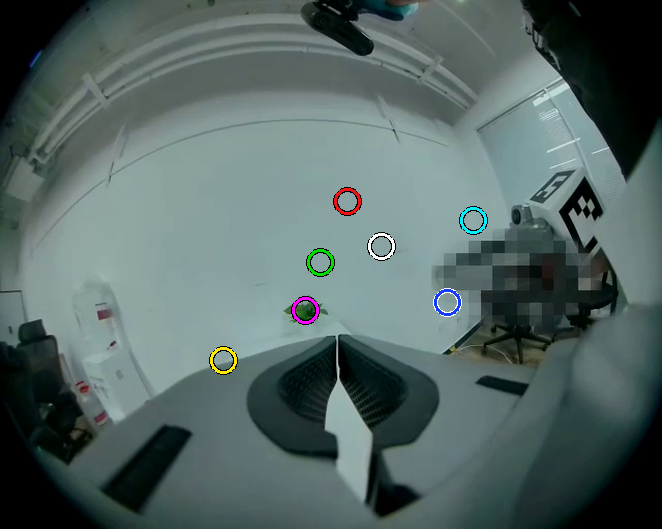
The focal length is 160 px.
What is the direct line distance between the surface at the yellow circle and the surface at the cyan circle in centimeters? Around 249.0cm.
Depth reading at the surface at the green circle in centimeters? Around 87.6cm.
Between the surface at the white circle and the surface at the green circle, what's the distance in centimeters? Around 41.7cm.
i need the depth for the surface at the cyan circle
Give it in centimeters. Around 133.8cm.
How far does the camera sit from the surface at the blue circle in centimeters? Around 115.3cm.
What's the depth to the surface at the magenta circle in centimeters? Around 73.7cm.
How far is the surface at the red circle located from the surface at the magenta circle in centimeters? Around 68.6cm.
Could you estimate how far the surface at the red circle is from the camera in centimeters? Around 93.7cm.
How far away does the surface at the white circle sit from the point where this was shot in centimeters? Around 98.5cm.
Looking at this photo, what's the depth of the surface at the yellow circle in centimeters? Around 70.3cm.
